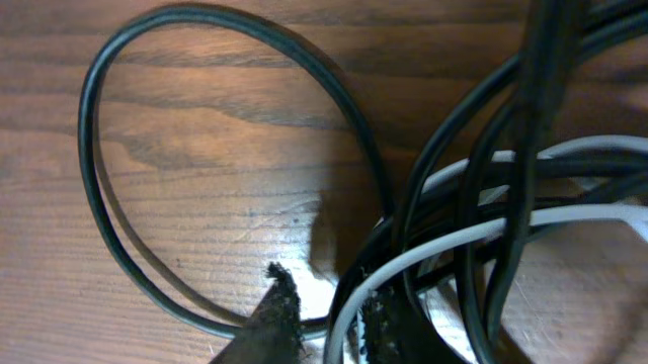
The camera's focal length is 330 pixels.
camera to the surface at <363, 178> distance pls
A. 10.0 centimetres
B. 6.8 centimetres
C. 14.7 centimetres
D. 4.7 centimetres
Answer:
A
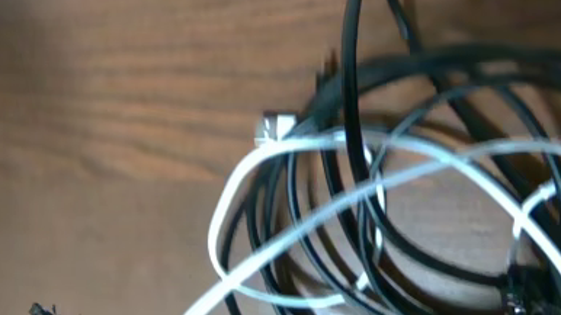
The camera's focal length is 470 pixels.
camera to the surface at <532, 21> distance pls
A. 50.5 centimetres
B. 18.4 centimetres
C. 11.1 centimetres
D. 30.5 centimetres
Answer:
B
